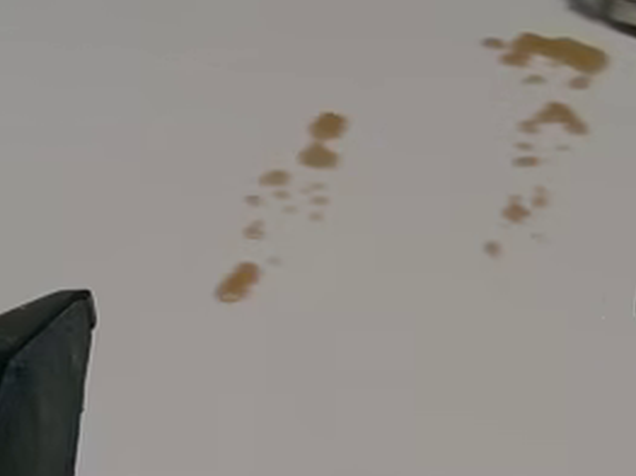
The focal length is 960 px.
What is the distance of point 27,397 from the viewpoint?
0.316 feet

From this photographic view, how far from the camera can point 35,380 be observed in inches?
3.88

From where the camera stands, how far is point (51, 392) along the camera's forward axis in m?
0.10

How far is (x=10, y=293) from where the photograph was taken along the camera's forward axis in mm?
250
